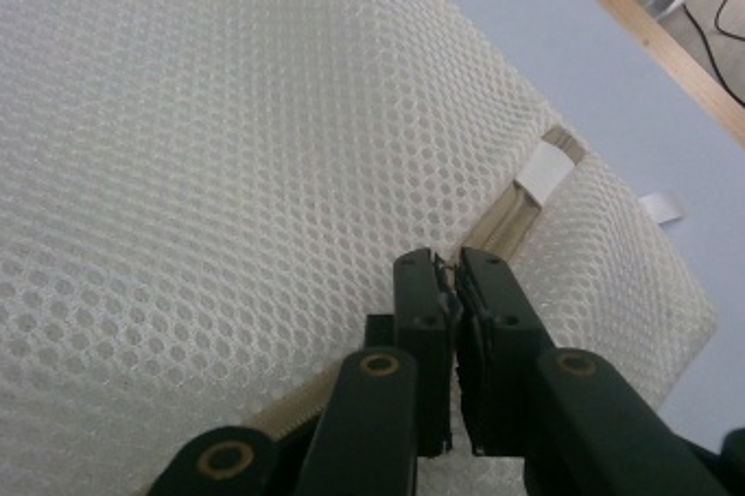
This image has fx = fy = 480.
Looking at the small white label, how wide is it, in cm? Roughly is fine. About 1 cm.
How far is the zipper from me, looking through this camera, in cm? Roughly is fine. About 13 cm.
